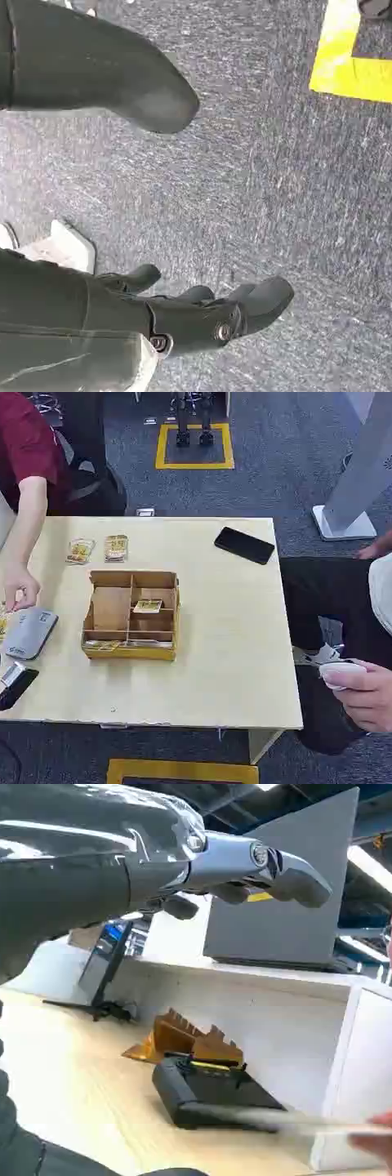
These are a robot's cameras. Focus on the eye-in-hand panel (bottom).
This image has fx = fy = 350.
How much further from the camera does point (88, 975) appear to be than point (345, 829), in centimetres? 92.1
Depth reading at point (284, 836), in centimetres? 61.4
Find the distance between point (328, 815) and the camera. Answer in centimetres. 52.0
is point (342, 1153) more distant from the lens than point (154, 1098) no
